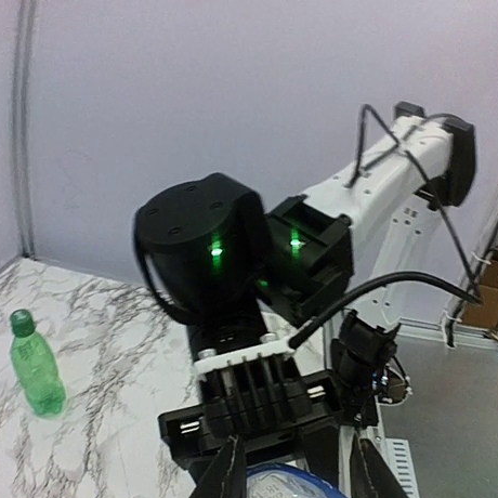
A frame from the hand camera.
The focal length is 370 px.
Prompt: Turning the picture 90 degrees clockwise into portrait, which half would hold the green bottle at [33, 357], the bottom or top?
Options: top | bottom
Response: top

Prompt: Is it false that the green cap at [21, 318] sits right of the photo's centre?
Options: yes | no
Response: yes

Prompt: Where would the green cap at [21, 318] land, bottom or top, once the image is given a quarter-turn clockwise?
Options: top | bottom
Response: top

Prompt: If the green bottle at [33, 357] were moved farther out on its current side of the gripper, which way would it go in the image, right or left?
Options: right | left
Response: left

